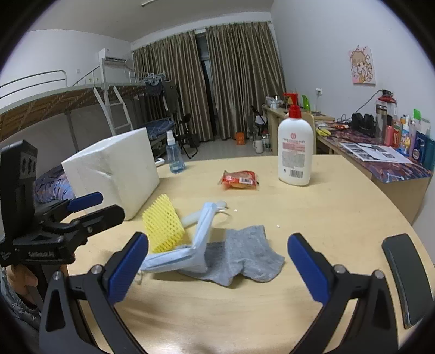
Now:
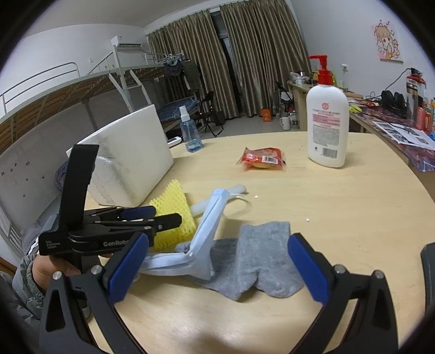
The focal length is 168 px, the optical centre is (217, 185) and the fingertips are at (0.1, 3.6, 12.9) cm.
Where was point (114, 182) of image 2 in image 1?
[111, 196]
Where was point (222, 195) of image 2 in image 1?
[212, 207]
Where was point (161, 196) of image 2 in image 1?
[154, 210]
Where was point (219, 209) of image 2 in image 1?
[210, 217]
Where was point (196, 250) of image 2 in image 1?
[197, 245]
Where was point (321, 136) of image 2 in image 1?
[289, 160]
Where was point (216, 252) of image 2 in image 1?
[208, 252]
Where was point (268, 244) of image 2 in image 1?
[249, 242]
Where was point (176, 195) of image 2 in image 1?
[169, 209]
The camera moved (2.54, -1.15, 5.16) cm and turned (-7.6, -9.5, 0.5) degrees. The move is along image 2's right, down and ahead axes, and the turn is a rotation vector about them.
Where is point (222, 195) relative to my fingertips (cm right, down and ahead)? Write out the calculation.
Match in image 1: (212, 207)
Lens distortion: small
Corrected for the turn = (212, 207) rotated by (7.6, 9.5, -0.5) degrees = (240, 185)
Parallax in x = 240 - 222 = 18 px
Pixels from centre = 240 - 217 = 23 px
Depth = (focal length · move right - pixels from centre · move ahead) / parallax = (168 · 2.54 - 23 · 5.16) / 18 = (426.72 - 118.68) / 18 = 308.04 / 18 = 17.1 cm
Right of the camera = (x - centre x) · depth / focal length = (222 - 217) · 17.1 / 168 = 0.5 cm
Down from the camera = (y - centre y) · depth / focal length = (195 - 185) · 17.1 / 168 = 1.0 cm
From the fingertips = (right, down, depth) - fingertips = (0.5, 1.0, 17.1) - (0.1, 3.6, 12.9) = (0.4, -2.6, 4.2) cm
If I closed now, would that point be between the fingertips? no
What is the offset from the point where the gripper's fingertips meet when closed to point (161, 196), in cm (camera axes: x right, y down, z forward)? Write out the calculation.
Match in image 1: (154, 210)
Lens distortion: too large to triangulate
Estimated depth ≈ 26.1 cm
Right of the camera ≈ -9.0 cm
Down from the camera ≈ 1.7 cm
From the fingertips = (right, down, depth) - fingertips = (-9.0, 1.7, 26.1) - (0.1, 3.6, 12.9) = (-9.1, -1.9, 13.2) cm
If I closed now, would that point be between the fingertips? no
